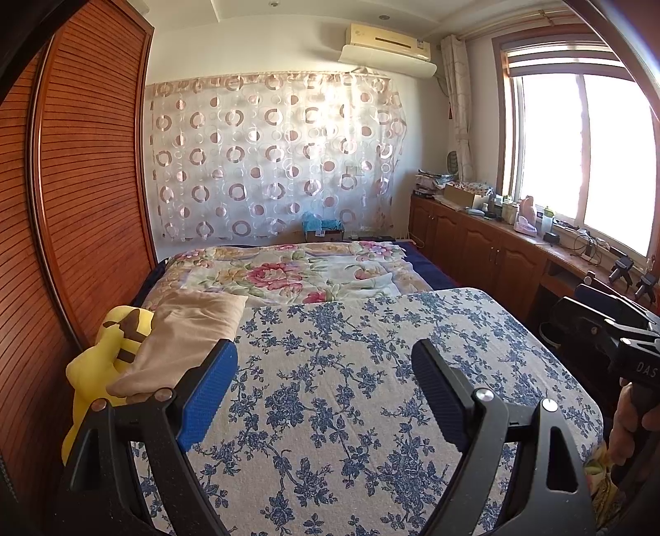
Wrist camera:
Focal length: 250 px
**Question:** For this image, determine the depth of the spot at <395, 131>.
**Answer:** Estimated at 1.91 metres.

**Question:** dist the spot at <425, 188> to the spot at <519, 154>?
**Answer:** Estimated: 0.93 metres.

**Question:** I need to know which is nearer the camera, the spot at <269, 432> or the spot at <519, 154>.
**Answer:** Closer: the spot at <269, 432>

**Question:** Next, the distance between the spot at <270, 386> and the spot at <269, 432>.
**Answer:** About 0.07 metres, straight-line.

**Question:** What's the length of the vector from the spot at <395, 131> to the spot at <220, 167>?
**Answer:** About 1.52 metres apart.

